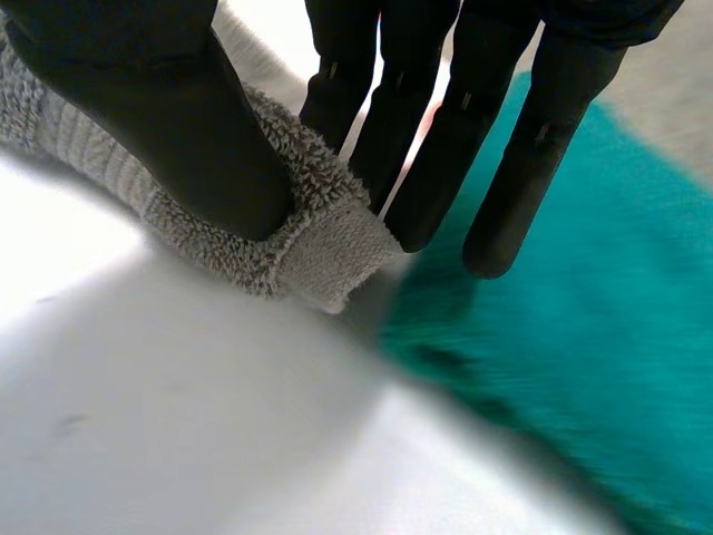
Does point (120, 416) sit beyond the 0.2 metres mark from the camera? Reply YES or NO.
NO
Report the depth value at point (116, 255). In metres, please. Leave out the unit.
0.137
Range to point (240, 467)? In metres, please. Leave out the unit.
0.124
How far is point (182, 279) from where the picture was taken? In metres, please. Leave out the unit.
0.143
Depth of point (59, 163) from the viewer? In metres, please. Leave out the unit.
0.140
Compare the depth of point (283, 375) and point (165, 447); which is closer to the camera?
point (165, 447)
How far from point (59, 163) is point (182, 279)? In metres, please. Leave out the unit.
0.054
